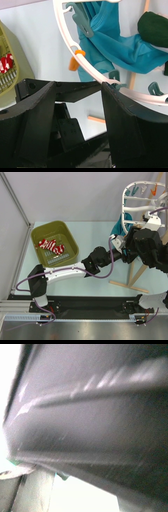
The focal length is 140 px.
distance camera to pixel (63, 138) (centimetres) = 17.5
distance camera to pixel (67, 139) (centimetres) = 17.9
distance camera to pixel (4, 86) (centimetres) = 65.5
distance camera to pixel (87, 124) (centimetres) = 56.6
distance camera to pixel (82, 129) (centimetres) = 56.4
distance camera to pixel (136, 137) (centimetres) = 7.5
pixel (58, 121) z distance from camera (centimetres) = 18.2
